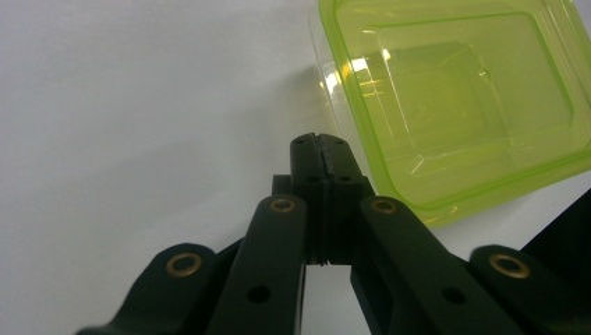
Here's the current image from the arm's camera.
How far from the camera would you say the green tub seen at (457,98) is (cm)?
19.4 centimetres.

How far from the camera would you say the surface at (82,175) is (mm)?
That's 126 millimetres.

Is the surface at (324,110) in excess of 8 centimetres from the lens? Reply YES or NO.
YES

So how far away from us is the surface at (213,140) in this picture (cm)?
Depth: 14.4 centimetres.

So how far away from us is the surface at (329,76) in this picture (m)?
0.168 metres.

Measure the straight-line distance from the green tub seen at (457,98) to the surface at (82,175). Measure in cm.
Close to 21.1 centimetres.

